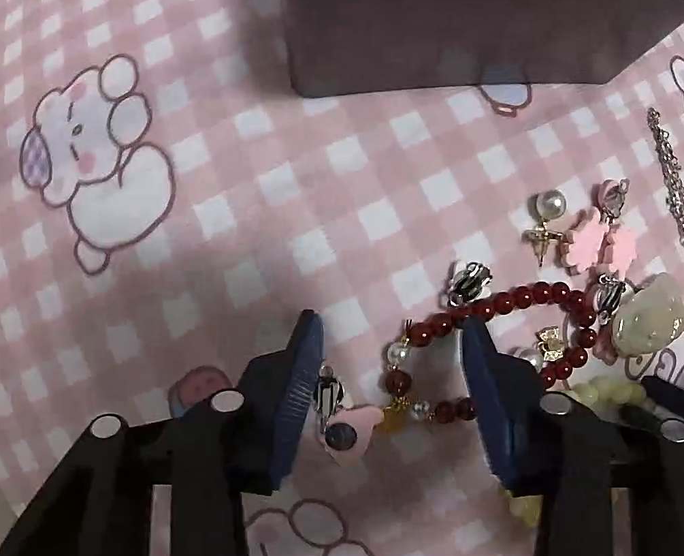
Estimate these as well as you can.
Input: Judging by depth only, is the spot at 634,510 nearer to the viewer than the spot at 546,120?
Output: yes
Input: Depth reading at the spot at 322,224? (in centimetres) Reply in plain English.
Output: Relative to the camera, the spot at 322,224 sits at a depth of 13.2 centimeters.
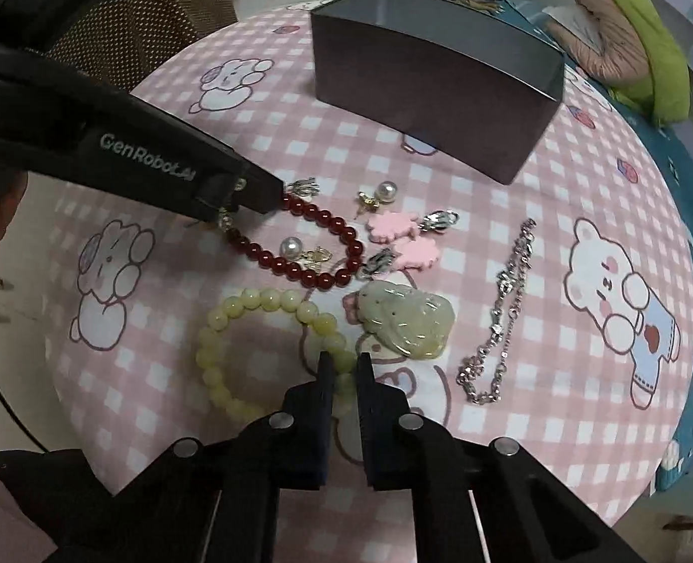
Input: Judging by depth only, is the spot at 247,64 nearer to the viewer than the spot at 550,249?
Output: no
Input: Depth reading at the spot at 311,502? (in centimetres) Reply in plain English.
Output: Relative to the camera, the spot at 311,502 sits at a depth of 10.5 centimeters.
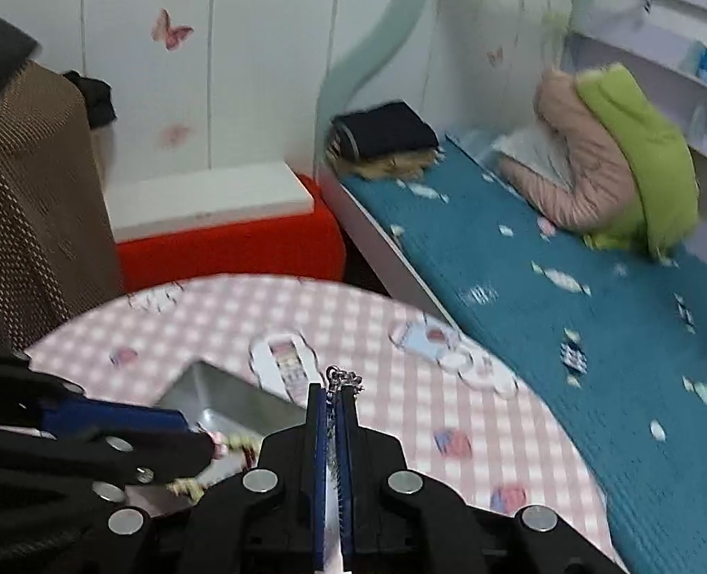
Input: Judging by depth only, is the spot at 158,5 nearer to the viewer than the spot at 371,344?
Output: no
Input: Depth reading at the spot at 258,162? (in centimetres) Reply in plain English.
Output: Relative to the camera, the spot at 258,162 sits at a depth of 142.1 centimeters.
